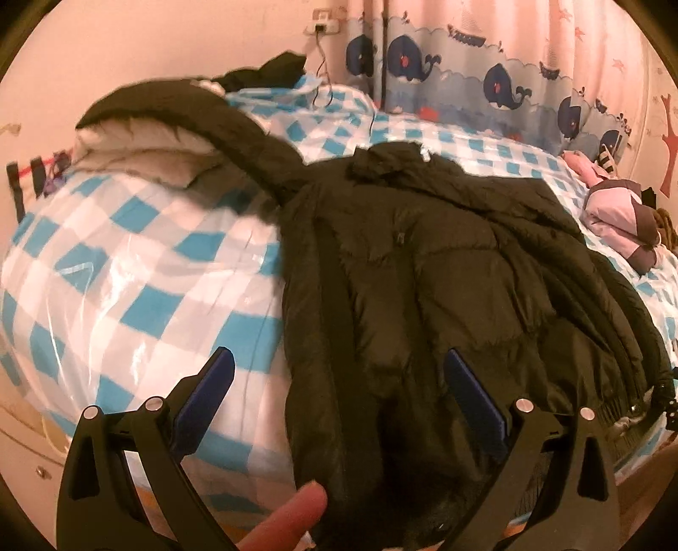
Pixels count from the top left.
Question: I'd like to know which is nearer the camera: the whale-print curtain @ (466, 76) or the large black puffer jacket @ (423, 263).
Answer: The large black puffer jacket.

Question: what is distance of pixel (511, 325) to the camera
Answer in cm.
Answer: 17.6 cm.

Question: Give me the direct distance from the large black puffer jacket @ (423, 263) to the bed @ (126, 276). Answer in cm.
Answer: 29.4 cm.

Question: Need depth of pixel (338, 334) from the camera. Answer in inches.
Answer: 6.6 in.

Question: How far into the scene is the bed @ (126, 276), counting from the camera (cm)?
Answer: 20.5 cm.

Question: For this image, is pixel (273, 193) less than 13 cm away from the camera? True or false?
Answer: False.

